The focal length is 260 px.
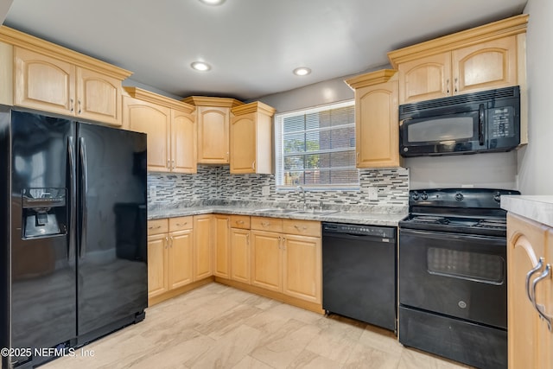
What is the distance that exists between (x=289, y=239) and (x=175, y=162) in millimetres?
1614

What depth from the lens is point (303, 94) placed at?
10.6ft

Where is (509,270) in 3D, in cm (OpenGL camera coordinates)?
(96, -35, -108)

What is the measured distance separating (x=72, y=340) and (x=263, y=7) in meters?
2.71

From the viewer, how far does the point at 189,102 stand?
3.38m

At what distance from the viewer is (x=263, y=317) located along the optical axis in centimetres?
240

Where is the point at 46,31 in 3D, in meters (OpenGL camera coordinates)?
(-1.78, 1.18, -2.04)

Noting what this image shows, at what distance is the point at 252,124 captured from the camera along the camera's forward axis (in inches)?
130

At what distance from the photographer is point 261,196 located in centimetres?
358

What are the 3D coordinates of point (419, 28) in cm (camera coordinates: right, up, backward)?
(110, 119, -203)

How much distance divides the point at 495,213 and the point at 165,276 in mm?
2971

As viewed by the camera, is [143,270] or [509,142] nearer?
[509,142]

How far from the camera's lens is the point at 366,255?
215 centimetres

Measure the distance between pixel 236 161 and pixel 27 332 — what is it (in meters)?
2.39

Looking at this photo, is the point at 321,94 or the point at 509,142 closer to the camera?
the point at 509,142

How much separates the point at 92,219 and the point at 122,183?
35 centimetres

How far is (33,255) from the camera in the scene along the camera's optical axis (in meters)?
1.72

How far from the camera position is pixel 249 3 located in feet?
5.70

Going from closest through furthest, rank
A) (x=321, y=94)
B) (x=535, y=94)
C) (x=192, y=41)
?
1. (x=535, y=94)
2. (x=192, y=41)
3. (x=321, y=94)

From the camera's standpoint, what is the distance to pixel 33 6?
1761 millimetres

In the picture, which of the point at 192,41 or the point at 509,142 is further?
the point at 192,41

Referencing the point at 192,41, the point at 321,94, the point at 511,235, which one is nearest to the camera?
the point at 511,235

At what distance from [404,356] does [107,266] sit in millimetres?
2312
